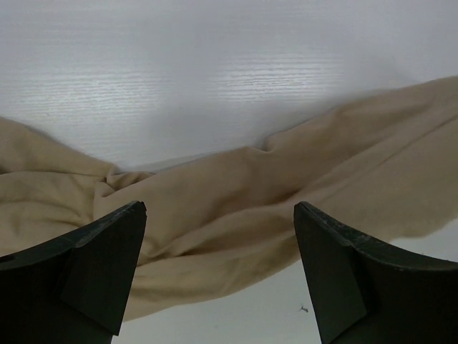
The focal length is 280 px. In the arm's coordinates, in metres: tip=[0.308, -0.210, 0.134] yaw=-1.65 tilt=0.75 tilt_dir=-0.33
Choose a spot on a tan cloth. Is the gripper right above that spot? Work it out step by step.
Tan cloth: at (374, 161)
Spot straight below the gripper: (198, 174)
Error right in the image ≈ 0.174 m
Error up in the image ≈ 0.008 m
Image right, in the arm's axes = (cos(yaw), sin(yaw)) = (cos(-1.65), sin(-1.65)) = (-0.079, -0.997)
Image up, in the arm's axes = (-sin(yaw), cos(yaw)) = (0.997, -0.079)
Move = error right × image right + error up × image up = 0.174 × (-0.079, -0.997) + 0.008 × (0.997, -0.079) = (-0.006, -0.174) m
Target = tip + move = (0.308, -0.210) + (-0.006, -0.174) = (0.302, -0.384) m
Length of the move = √((-0.006)² + (-0.174)²) = 0.174 m
Lined up (within 0.02 m)? 0.174 ≥ 0.02, so no
